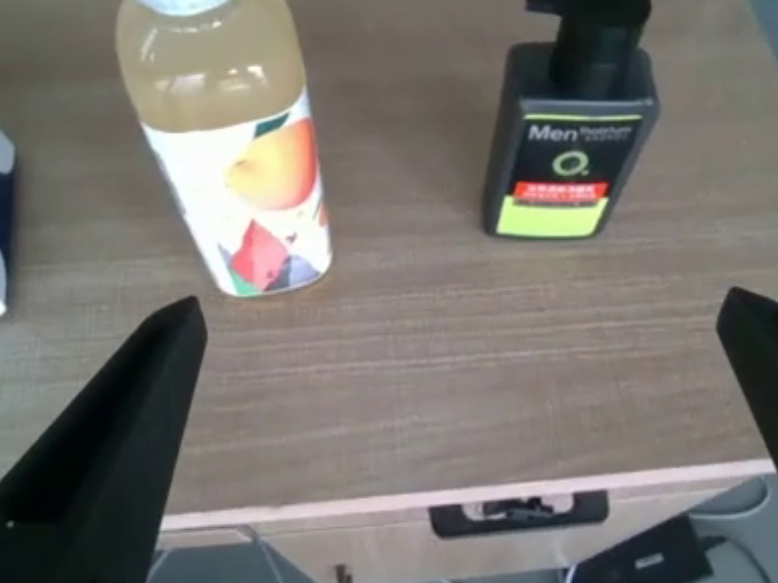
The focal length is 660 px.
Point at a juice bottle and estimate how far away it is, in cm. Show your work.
Location: (228, 160)
Opposite edges: (151, 149), (312, 121)
Span in the image = √((312 − 151)² + (149 − 121)²) = 163 px
Real span ≈ 6.2 cm
Depth = focal length × real span ÷ span in the image = 660 × 6.2 ÷ 163 = 25.1 cm
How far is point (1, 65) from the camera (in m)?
0.396
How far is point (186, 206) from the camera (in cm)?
27.4
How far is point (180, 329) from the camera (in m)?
0.114
